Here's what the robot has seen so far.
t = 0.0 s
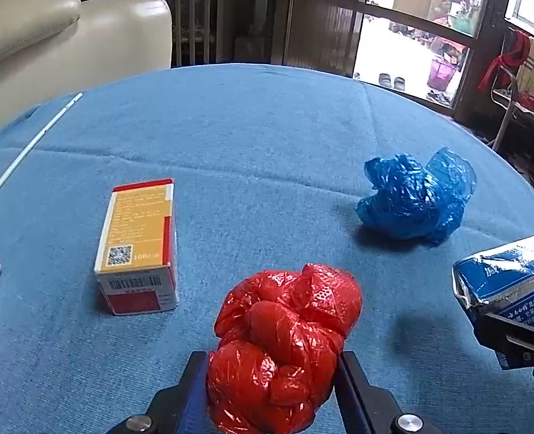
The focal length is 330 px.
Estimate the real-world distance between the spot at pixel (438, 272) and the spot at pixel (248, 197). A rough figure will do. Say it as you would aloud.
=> seven inches
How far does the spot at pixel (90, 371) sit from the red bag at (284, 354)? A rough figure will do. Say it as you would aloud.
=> six inches
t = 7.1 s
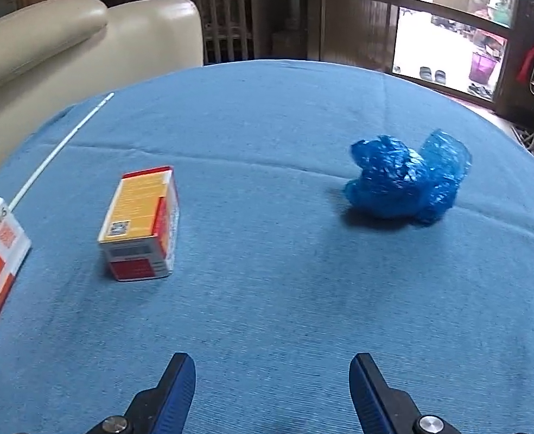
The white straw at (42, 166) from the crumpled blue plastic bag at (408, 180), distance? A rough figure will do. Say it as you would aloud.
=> eighteen inches
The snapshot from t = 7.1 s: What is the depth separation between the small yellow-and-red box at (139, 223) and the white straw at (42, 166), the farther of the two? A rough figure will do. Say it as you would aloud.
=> seven inches
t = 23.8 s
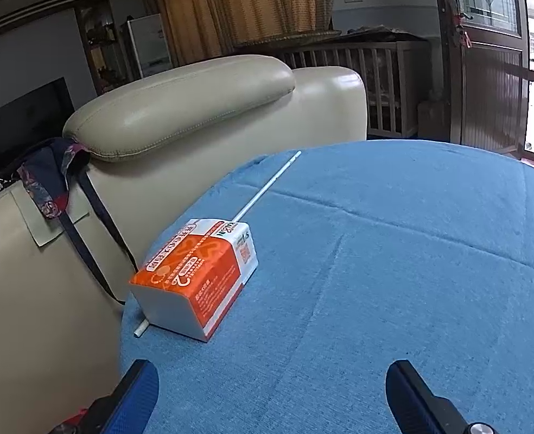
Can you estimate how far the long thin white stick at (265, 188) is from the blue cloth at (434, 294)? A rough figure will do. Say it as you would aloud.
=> fifteen inches
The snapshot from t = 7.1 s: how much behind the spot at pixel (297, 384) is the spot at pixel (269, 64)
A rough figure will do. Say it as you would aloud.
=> nineteen inches
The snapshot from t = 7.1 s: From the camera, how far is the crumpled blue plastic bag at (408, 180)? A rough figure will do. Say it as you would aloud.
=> ten inches
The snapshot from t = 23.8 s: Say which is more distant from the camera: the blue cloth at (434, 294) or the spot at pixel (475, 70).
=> the spot at pixel (475, 70)
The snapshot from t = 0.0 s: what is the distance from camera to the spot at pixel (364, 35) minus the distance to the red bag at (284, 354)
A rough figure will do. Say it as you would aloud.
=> ninety-five inches
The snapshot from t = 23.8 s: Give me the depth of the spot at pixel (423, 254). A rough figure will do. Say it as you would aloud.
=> fifteen inches
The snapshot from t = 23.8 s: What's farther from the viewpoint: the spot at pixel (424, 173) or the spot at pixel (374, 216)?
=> the spot at pixel (424, 173)
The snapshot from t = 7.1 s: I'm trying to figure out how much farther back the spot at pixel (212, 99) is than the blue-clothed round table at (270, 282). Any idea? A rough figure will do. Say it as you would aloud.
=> eleven inches
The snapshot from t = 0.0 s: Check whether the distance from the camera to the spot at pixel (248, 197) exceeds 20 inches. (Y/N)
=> N
